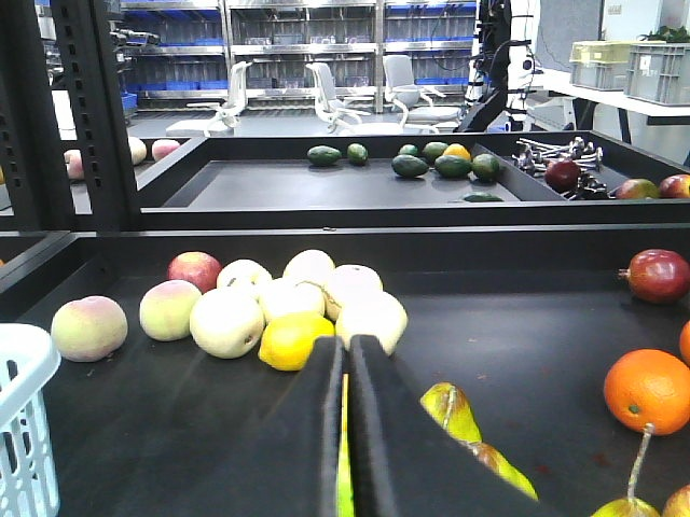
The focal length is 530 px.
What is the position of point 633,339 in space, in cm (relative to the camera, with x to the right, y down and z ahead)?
(35.9, 12.1, 66.2)

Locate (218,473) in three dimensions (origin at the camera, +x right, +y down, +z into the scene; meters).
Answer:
(-0.015, 0.029, 0.068)

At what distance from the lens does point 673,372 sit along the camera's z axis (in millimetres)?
488

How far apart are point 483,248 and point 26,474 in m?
0.662

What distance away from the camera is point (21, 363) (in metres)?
0.399

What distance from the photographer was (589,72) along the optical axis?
2.667 metres

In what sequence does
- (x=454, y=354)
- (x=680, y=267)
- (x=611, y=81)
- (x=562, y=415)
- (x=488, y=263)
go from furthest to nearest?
(x=611, y=81), (x=488, y=263), (x=680, y=267), (x=454, y=354), (x=562, y=415)

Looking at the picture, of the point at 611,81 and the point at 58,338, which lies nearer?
the point at 58,338

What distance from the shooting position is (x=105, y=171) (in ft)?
2.756

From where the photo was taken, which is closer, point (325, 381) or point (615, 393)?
point (325, 381)

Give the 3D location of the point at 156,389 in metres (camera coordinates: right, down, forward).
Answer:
(-0.204, 0.163, 0.593)

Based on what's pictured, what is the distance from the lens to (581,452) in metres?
0.487

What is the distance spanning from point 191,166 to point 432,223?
0.754 meters

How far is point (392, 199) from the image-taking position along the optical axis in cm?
121.0

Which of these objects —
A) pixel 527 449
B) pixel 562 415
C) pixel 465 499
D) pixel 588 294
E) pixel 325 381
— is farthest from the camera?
pixel 588 294

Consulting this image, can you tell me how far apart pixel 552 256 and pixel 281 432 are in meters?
0.841

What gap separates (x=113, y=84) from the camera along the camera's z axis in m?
0.851

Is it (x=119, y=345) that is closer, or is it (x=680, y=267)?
(x=119, y=345)

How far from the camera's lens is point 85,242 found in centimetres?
85.1

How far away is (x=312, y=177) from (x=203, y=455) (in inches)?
39.02

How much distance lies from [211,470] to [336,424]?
44.9 cm

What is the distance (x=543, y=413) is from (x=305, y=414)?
52.1 centimetres

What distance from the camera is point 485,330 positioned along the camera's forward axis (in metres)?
0.689
